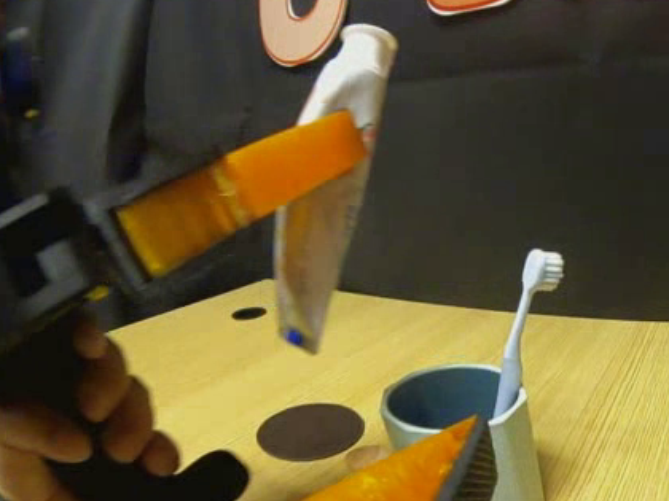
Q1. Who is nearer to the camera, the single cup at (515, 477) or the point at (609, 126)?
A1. the single cup at (515, 477)

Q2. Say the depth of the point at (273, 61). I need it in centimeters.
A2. approximately 75.0 centimeters

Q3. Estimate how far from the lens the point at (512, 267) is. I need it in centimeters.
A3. approximately 55.0 centimeters

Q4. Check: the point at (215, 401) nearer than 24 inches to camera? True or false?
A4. true

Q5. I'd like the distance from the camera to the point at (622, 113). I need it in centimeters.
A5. approximately 39.0 centimeters

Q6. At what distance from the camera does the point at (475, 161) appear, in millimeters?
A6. approximately 532 millimeters

